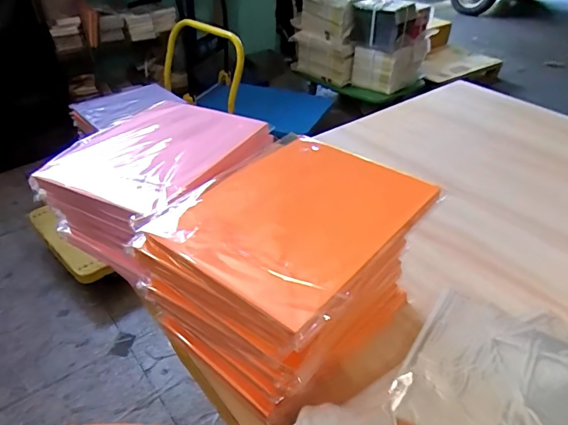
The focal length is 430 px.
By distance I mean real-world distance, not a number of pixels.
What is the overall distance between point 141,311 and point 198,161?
46.80 inches

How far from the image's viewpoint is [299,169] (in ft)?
1.750

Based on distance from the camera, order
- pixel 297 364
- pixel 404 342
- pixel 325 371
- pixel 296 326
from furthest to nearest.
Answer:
pixel 404 342 > pixel 325 371 > pixel 297 364 > pixel 296 326

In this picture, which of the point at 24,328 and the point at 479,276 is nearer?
the point at 479,276

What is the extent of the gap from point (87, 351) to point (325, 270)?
4.330 feet

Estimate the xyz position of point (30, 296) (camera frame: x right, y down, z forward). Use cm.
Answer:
(-98.2, 32.4, 154.6)

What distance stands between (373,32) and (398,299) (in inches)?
95.15

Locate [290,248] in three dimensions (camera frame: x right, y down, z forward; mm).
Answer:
(6, 38, 434)

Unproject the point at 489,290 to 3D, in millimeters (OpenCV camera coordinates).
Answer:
(320, 125, 689)

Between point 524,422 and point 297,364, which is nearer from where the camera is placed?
point 297,364

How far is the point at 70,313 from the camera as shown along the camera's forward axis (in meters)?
1.553

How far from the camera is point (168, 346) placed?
1460 mm

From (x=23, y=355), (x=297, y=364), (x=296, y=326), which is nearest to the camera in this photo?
(x=296, y=326)

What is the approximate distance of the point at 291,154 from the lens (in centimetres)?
57.3

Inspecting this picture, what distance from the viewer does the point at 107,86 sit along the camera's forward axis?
2.658m

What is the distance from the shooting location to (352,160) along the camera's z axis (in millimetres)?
559

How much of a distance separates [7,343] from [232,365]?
1.309 metres

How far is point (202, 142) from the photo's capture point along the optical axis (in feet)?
2.113

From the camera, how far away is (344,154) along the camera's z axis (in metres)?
0.567

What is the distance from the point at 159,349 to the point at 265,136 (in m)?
1.066

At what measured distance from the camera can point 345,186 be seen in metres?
0.522

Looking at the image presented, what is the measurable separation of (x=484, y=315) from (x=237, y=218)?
42.7cm
